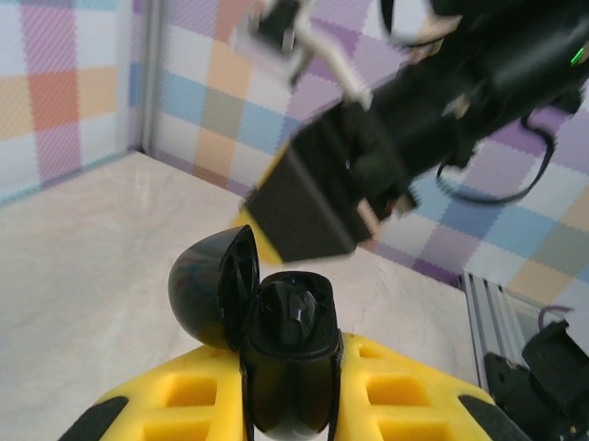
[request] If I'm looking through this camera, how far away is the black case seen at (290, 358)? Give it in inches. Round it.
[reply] Looks like 3 inches.
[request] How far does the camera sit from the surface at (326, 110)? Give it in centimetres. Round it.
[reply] Its depth is about 17 centimetres.
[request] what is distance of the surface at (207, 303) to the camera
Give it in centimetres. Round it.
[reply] Depth: 7 centimetres.
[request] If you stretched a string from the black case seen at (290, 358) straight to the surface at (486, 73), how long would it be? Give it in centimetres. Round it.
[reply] Straight line: 17 centimetres.
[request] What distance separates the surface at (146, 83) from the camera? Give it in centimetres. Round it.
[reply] Approximately 73 centimetres.
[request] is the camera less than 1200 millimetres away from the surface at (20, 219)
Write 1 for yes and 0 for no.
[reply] 1
